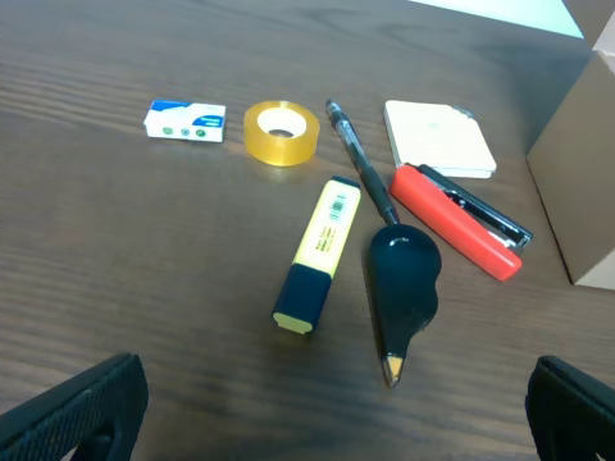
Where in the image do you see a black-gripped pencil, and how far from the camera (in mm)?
(401, 274), 241 mm

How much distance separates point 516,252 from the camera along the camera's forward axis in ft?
0.927

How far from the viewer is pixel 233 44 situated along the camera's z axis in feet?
1.315

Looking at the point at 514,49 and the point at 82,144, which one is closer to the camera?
the point at 82,144

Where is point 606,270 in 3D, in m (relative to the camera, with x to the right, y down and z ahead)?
(0.194, 0.026, 0.256)

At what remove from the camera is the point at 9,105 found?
0.307m

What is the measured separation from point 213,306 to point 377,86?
26.6 cm

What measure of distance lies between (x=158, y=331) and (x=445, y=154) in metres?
0.238

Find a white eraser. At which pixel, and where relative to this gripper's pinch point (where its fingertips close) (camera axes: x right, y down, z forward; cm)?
(186, 122), offset (-9.0, -11.0, 20.4)

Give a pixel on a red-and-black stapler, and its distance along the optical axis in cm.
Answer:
(459, 222), 26.6 cm

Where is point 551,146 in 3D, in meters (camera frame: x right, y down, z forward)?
(0.193, -0.066, 0.315)

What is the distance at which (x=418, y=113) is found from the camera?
1.143 feet

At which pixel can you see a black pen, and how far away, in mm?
[350, 133], 322 mm

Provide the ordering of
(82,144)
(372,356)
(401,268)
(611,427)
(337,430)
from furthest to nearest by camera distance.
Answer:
(82,144)
(401,268)
(372,356)
(337,430)
(611,427)

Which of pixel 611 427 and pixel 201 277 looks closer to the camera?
pixel 611 427

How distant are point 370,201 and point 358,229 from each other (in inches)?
1.13

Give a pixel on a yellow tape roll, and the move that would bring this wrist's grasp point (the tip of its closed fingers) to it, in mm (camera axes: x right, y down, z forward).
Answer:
[281,133], offset (-24, -107, 220)

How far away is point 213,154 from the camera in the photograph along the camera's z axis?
303mm

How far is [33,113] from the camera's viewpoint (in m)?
0.305

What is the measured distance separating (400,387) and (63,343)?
169 mm

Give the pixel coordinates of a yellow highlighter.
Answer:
(319, 254)

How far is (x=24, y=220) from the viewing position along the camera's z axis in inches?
9.79

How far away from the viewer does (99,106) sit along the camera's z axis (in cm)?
31.8
